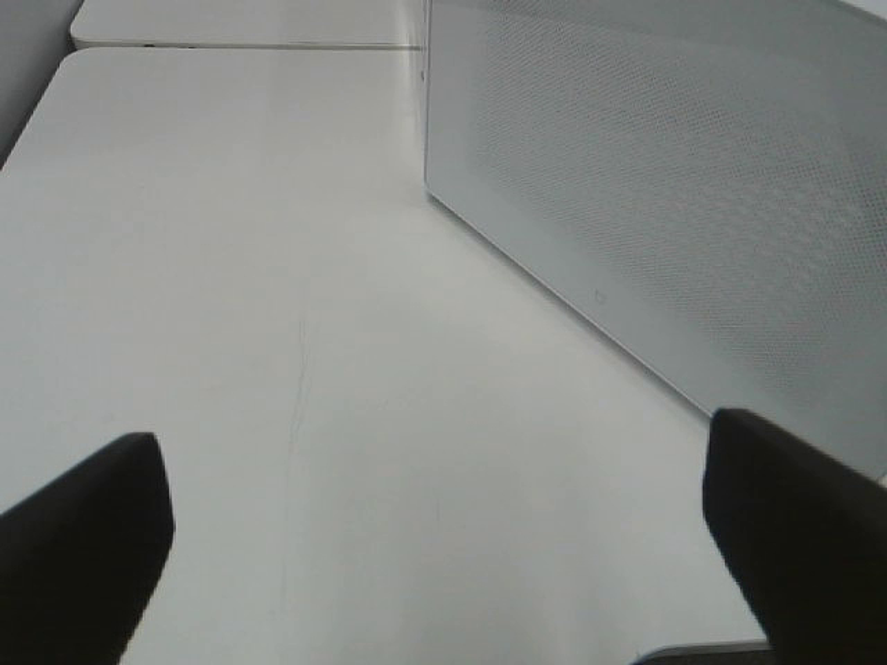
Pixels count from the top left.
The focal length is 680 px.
measured fingertip distance to the microwave @ (672, 158)	28 centimeters
